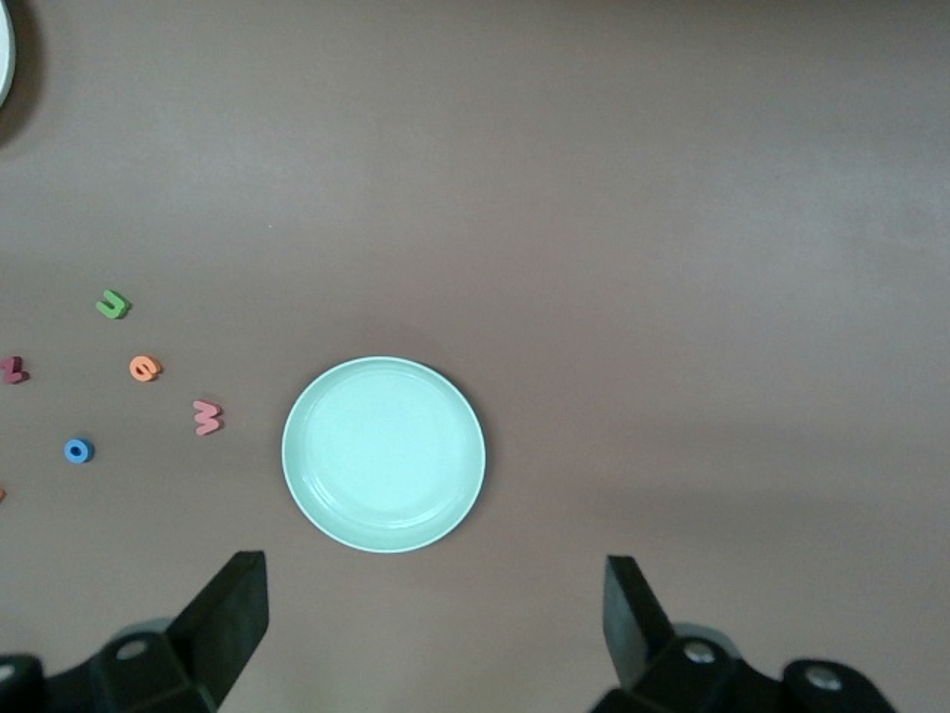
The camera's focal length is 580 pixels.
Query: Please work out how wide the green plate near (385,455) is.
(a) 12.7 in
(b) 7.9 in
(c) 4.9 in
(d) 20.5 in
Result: b
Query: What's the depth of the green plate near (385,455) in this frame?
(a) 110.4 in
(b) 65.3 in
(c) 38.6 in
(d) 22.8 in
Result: d
